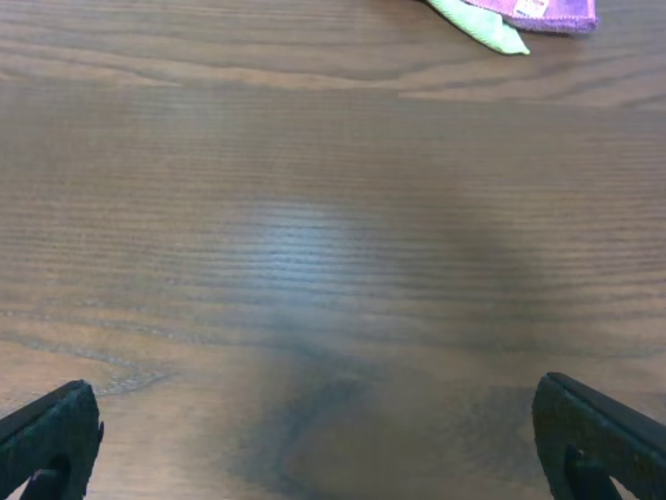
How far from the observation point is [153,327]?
0.641ft

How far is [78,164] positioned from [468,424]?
0.23 meters

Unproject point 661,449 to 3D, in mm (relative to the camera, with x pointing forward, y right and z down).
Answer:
(64, 45, 27)

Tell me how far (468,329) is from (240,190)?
13.3 cm

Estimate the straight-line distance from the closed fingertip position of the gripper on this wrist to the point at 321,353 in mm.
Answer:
102

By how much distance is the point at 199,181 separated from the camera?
23.8 centimetres

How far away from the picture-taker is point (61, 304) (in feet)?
0.65

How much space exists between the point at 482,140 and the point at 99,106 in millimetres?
229

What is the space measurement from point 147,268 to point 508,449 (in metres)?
0.17

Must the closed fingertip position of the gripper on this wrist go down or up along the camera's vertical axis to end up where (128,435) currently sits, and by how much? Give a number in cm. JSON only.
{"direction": "down", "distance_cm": 3.9}

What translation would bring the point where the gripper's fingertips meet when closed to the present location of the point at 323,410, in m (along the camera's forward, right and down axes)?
(0.090, 0.002, 0.031)

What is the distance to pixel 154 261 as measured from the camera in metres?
0.21

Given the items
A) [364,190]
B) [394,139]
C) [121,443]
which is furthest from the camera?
[394,139]

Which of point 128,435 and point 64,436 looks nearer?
point 64,436

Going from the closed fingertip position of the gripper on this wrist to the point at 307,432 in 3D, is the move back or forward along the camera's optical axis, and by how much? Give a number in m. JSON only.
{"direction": "forward", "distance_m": 0.085}

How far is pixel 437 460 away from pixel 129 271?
15.8 centimetres

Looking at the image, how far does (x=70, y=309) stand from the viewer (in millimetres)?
196

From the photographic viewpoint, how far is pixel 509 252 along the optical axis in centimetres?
23.1

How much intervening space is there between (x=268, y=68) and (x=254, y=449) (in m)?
0.23

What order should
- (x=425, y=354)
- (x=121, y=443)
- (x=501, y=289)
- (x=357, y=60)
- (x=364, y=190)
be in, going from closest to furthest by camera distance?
(x=121, y=443)
(x=425, y=354)
(x=501, y=289)
(x=364, y=190)
(x=357, y=60)

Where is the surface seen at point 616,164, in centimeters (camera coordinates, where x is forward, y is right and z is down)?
(26.9, 16.4, -4.9)

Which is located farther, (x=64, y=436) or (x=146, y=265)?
(x=146, y=265)

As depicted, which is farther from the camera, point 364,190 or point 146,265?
point 364,190

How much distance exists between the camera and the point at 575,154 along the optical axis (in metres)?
0.27

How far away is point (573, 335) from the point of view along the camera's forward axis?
0.692 feet

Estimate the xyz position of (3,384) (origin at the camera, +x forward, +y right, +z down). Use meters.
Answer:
(0.177, -0.137, 0.056)

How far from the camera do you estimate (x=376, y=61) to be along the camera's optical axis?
0.30 metres
